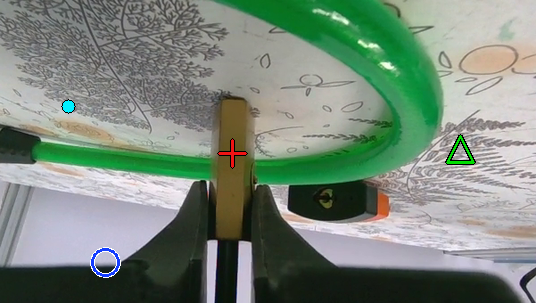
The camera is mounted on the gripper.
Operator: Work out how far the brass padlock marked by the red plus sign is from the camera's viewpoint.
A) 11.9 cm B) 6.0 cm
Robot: A) 11.9 cm
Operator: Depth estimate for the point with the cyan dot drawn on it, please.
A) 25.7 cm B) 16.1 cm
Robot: B) 16.1 cm
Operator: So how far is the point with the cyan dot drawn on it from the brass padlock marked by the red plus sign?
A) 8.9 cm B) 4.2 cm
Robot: A) 8.9 cm
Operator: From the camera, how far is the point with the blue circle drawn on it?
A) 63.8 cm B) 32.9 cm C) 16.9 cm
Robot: A) 63.8 cm
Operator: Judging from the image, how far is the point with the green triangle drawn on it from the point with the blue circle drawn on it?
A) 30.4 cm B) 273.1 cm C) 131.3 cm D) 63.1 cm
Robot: D) 63.1 cm
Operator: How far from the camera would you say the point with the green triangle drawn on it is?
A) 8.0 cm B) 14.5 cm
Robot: B) 14.5 cm
